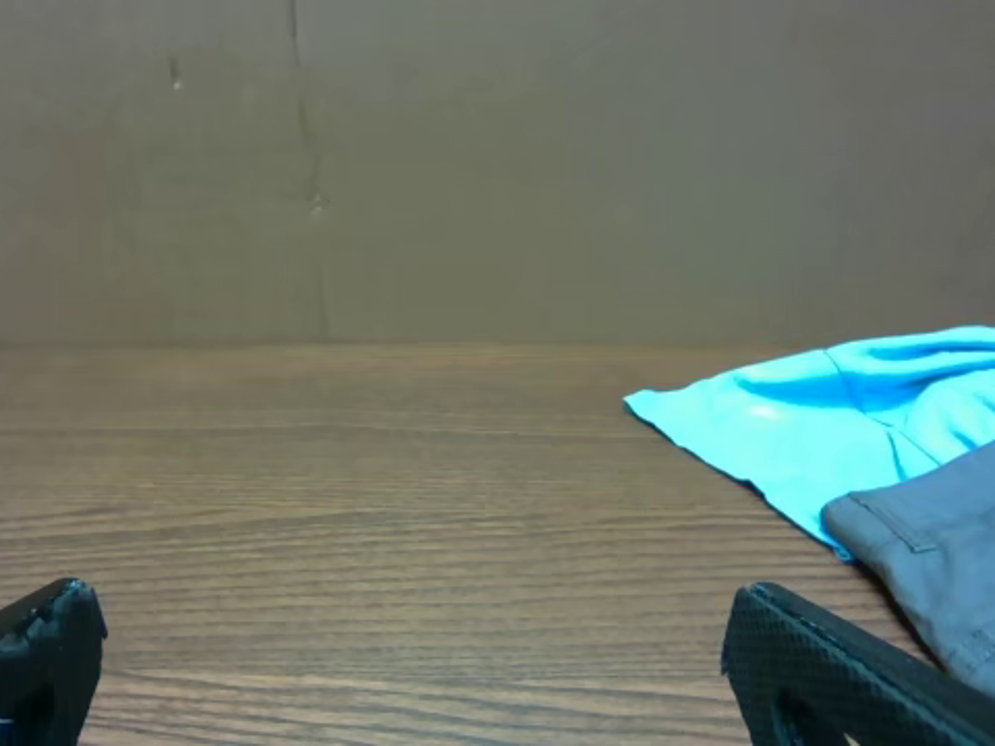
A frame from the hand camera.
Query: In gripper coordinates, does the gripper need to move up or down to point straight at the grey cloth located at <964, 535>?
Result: down
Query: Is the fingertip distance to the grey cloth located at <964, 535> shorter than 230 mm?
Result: no
